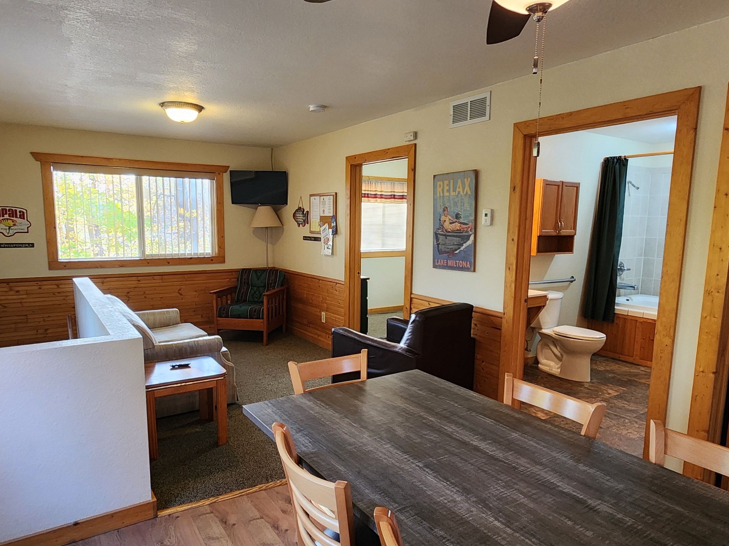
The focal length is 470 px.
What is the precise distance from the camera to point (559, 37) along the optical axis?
2473mm

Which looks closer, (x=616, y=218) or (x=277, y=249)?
(x=616, y=218)

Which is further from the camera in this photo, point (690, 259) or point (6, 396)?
point (690, 259)

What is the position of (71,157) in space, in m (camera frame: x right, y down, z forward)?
(-3.27, -1.29, 5.17)

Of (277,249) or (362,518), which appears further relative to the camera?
(277,249)

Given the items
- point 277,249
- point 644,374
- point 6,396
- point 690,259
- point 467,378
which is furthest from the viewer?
point 277,249

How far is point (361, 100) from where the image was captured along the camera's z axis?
3827 mm

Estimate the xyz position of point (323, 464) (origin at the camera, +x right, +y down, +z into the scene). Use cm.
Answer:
(-12, 55, 132)

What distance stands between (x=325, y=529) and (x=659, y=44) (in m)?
2.78

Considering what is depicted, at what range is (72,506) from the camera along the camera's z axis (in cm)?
205

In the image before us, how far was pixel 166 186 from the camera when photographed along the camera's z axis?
581 cm

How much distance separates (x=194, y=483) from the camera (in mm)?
2559

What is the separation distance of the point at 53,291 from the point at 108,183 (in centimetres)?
139

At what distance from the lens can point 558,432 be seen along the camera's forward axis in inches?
60.9

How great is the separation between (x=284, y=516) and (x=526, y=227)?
2.37m

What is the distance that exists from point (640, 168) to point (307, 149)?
385 cm

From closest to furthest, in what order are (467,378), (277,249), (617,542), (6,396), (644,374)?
1. (617,542)
2. (6,396)
3. (467,378)
4. (644,374)
5. (277,249)

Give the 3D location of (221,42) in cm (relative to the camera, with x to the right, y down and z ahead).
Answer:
(-78, -126, 257)

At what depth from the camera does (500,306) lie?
340 centimetres

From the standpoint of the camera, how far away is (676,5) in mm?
2102

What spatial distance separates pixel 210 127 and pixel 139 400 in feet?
11.8

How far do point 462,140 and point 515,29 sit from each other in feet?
6.87

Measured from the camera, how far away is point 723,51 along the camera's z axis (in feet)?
7.40
